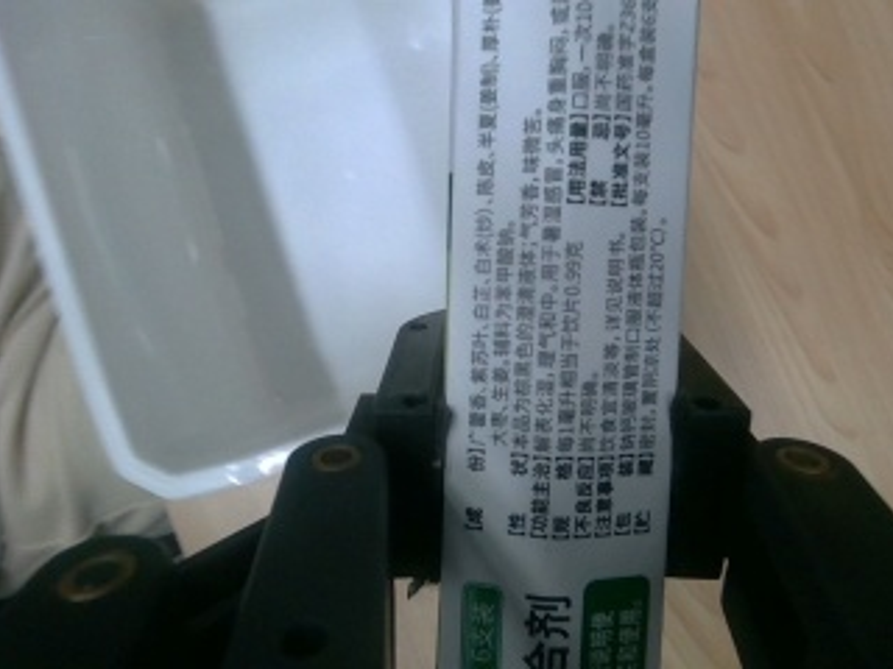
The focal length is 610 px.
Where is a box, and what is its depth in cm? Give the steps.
Location: (567, 210)
Endpoints: (449, 331), (680, 337)
Span in pixels = sqrt((680 - 449)^2 + (337 - 331)^2) = 231 px
Physical span: about 3.1 cm
Distance from the camera = focal length * physical span / span in pixels = 610 * 3.1 / 231 = 8.2 cm
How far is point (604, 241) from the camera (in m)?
0.08
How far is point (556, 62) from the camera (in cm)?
7.6
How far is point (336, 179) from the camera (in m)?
0.31
